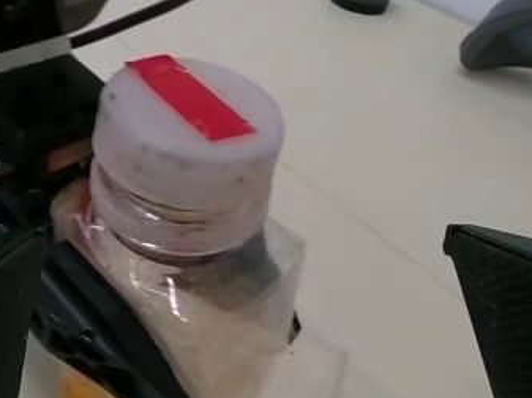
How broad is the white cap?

3.5 cm

